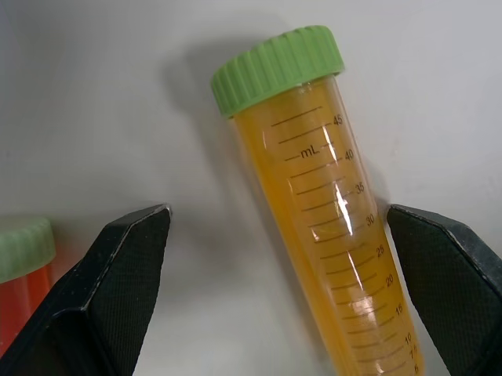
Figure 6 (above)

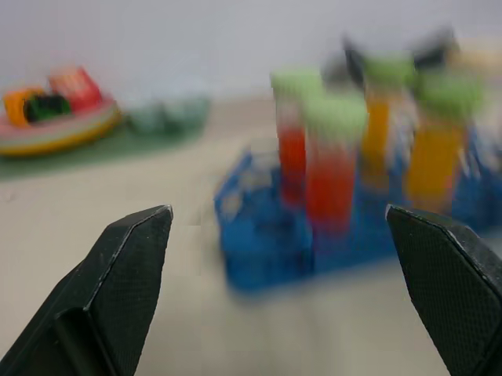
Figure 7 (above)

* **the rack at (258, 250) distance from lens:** 7 inches
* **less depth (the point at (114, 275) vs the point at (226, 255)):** the point at (114, 275)
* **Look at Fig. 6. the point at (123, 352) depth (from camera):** 3 inches
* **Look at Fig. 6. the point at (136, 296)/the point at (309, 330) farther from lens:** the point at (309, 330)
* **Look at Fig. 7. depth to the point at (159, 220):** 4 inches
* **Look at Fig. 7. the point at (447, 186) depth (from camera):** 7 inches
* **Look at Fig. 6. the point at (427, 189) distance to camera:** 4 inches
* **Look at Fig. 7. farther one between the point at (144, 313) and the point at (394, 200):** the point at (394, 200)
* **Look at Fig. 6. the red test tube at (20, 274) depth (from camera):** 3 inches
